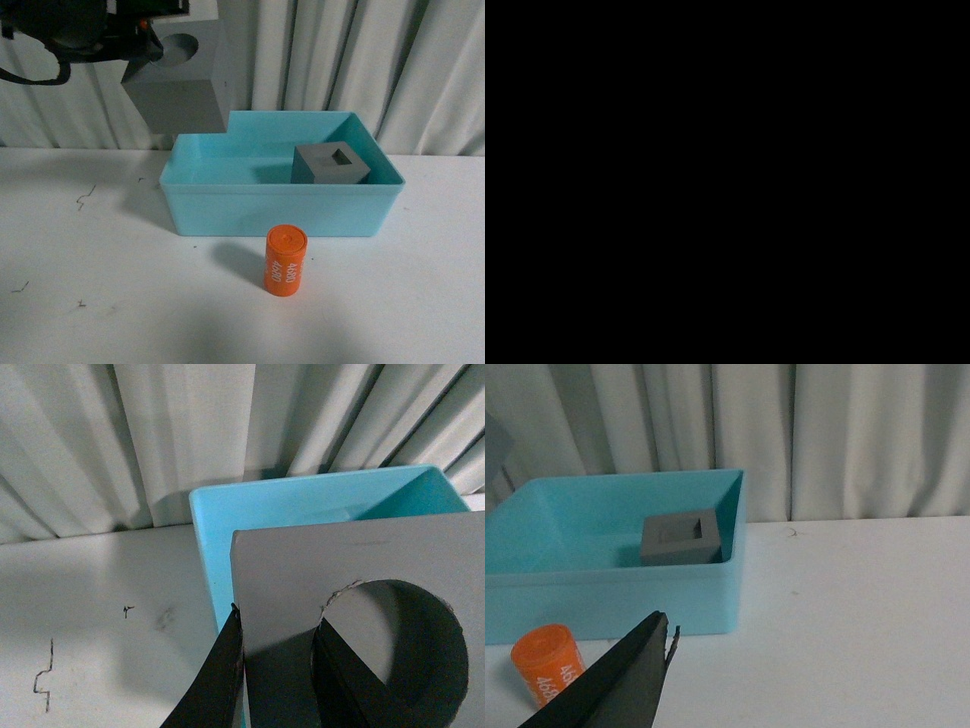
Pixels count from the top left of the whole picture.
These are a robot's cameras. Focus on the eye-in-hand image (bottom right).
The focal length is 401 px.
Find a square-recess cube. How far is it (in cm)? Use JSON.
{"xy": [682, 536], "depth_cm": 49.5}
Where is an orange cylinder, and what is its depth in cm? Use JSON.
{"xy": [547, 663], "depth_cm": 32.2}
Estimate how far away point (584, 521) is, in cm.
62.2
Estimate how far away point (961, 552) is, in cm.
57.6
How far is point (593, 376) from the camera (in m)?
0.509
